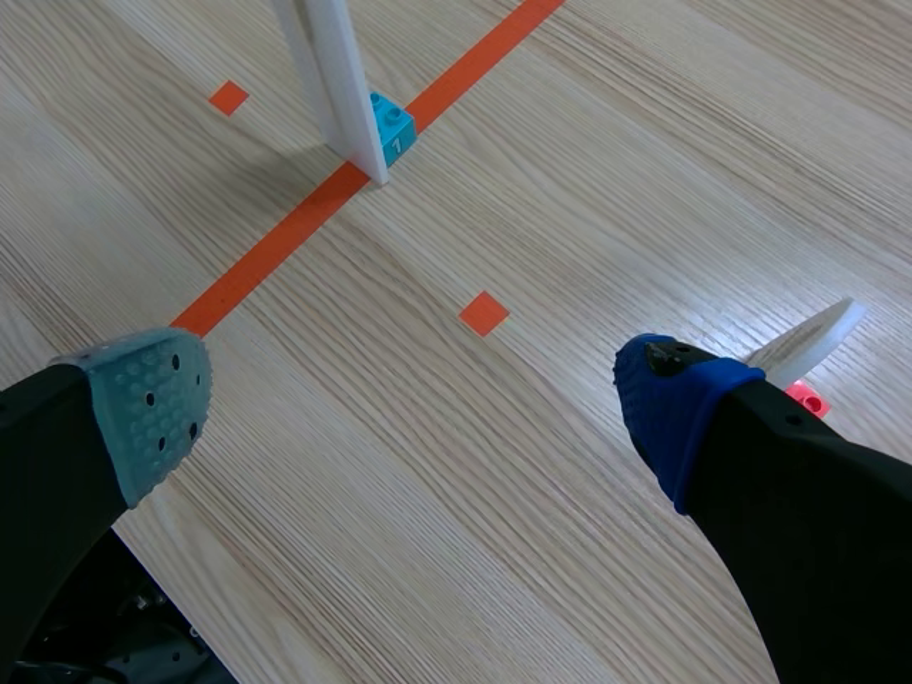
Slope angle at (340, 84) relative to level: 88 degrees
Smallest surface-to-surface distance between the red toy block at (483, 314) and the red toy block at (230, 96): 199 millimetres
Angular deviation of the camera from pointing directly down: 17 degrees
